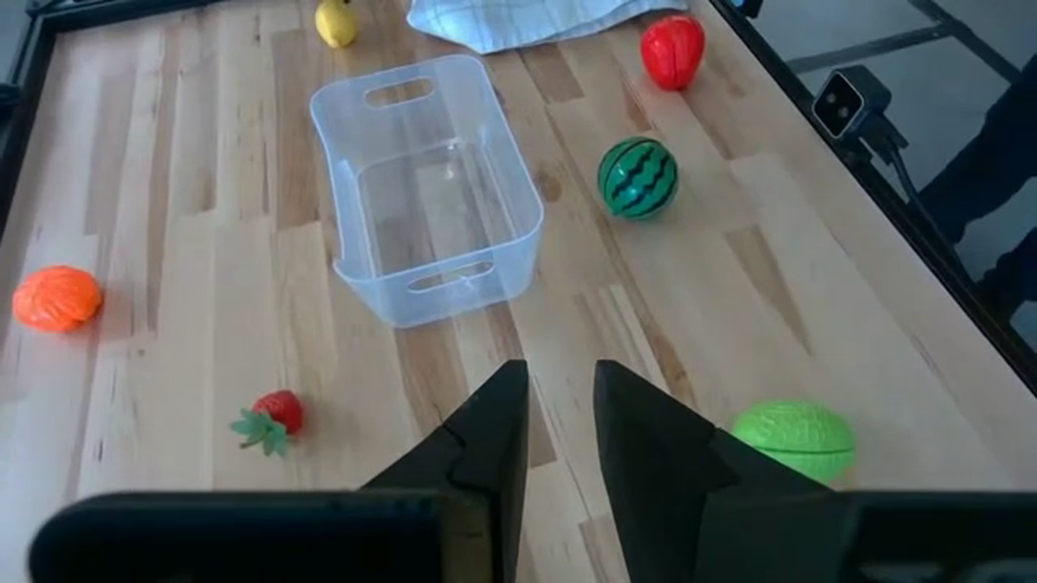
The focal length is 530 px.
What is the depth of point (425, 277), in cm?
35.1
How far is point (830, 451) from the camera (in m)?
0.30
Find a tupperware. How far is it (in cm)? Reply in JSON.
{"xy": [425, 187], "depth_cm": 46.1}
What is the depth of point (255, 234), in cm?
44.5
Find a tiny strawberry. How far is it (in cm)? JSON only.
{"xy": [271, 415], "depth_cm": 33.4}
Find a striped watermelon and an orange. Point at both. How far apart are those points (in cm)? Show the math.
Striped watermelon: at (637, 177), depth: about 39.5 cm
Orange: at (59, 298), depth: about 38.6 cm
Offset in the image plane: about 44.1 cm
Depth offset = 39.5 - 38.6 = 0.9 cm
Distance = sqrt(offset in the image plane^2 + depth offset^2) = sqrt(44.1^2 + 0.9^2) = 44.1 cm
